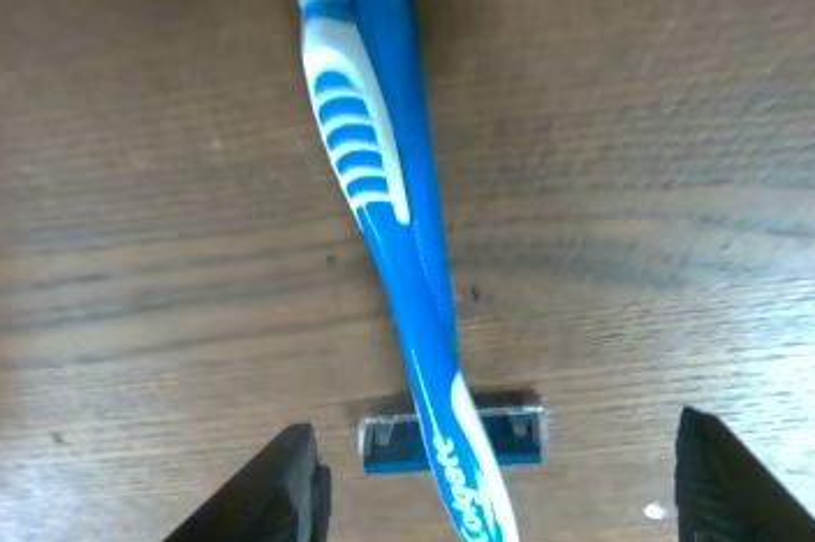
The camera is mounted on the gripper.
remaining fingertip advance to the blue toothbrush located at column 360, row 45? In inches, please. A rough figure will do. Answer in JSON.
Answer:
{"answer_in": 2}
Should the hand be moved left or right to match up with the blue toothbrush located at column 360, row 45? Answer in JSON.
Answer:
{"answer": "left"}
